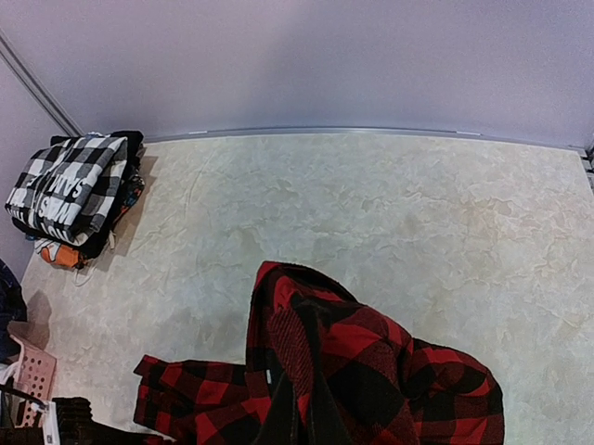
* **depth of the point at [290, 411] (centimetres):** 7
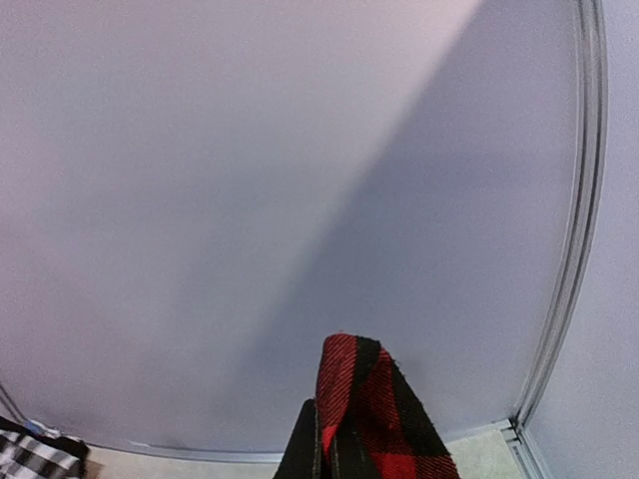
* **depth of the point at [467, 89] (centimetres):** 34
